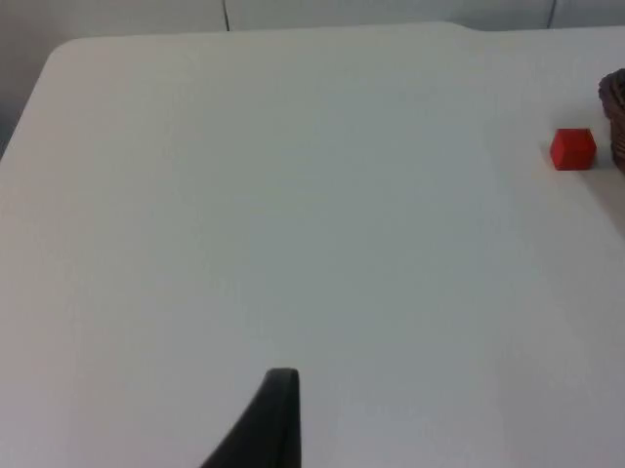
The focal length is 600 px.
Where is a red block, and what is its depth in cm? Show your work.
Pixel: (573, 148)
Edges: (573, 129), (573, 170)
Apparent size = 170 - 129 = 41 px
Physical size ≈ 3.8 cm
Distance = focal length * physical size / apparent size = 600 * 3.8 / 41 = 55.6 cm
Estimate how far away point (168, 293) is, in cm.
48.8
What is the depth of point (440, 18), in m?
0.747
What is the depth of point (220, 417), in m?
0.418
